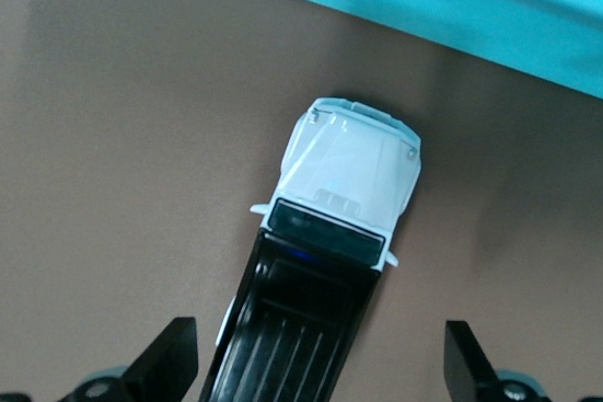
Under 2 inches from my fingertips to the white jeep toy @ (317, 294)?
Yes.
